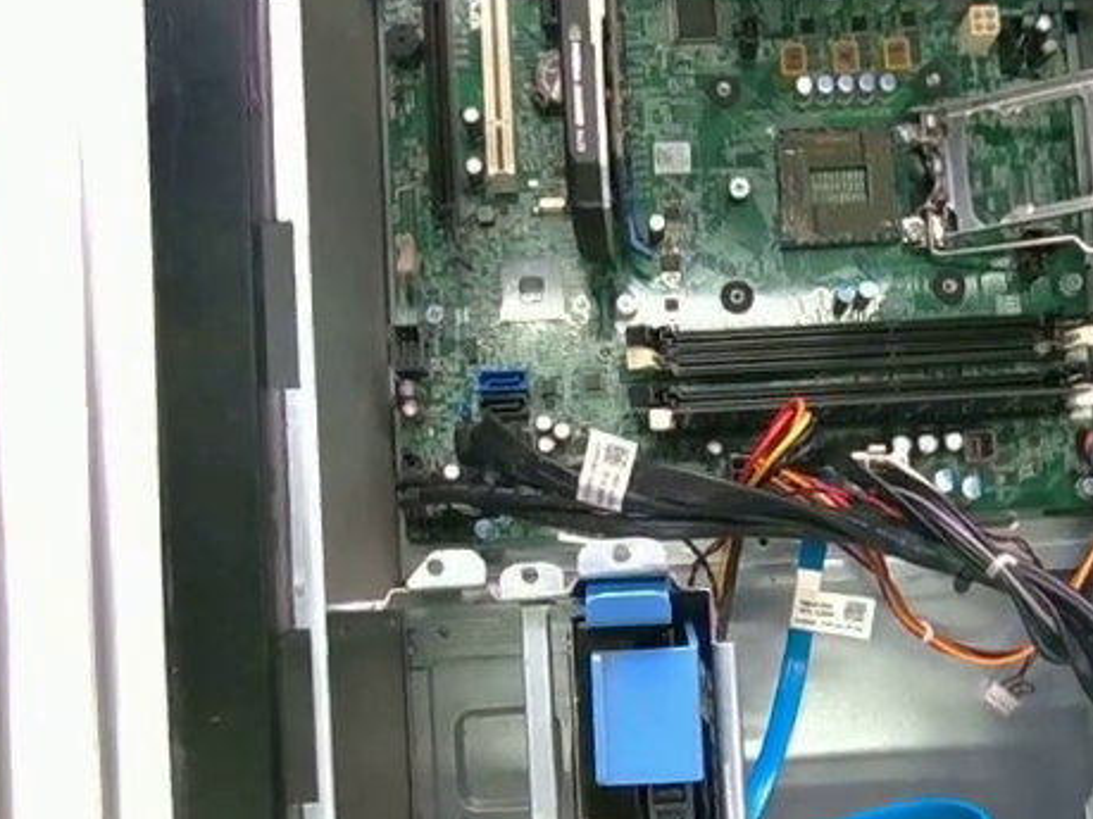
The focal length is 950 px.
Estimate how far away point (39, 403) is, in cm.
34.2
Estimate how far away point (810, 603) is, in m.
0.29
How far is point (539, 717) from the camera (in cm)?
18.7
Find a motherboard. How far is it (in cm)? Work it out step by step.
Location: (698, 196)
Endpoints: (394, 241), (1084, 241)
Span in the image = 1084 − 394 = 690 px
Actual span ≈ 24.0 cm
Depth = focal length × actual span ÷ span in the image = 950 × 24.0 ÷ 690 = 33.0 cm
